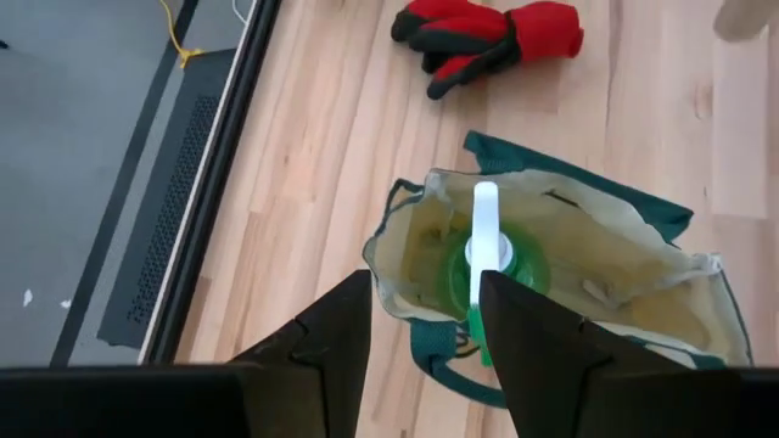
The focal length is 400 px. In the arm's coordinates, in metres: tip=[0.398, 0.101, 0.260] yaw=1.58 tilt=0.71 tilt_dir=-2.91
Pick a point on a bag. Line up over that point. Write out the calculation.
Bag: pixel (650, 291)
Where the gripper would land: (451, 325)
Offset right in the picture: about 0.120 m
Offset up in the picture: about 0.021 m
Picture right, in the arm's axes = (cos(yaw), sin(yaw)) = (cos(1.58), sin(1.58)) = (-0.009, 1.000)
Picture up, in the arm's axes = (-sin(yaw), cos(yaw)) = (-1.000, -0.009)
Move = offset right * picture right + offset up * picture up = 0.120 * (-0.009, 1.000) + 0.021 * (-1.000, -0.009) = (-0.022, 0.120) m
Goal = tip + move = (0.398, 0.101) + (-0.022, 0.120) = (0.376, 0.221) m
Length of the move = sqrt((-0.022)^2 + 0.120^2) = 0.122 m
Lined up already (within 0.02 m)? 0.122 >= 0.02, so no
